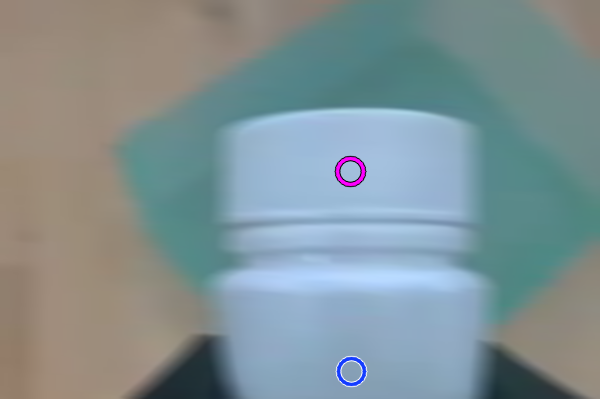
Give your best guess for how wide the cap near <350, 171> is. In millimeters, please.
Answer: 14 millimetres, roughly.
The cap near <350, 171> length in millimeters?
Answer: Maybe 33 millimetres.
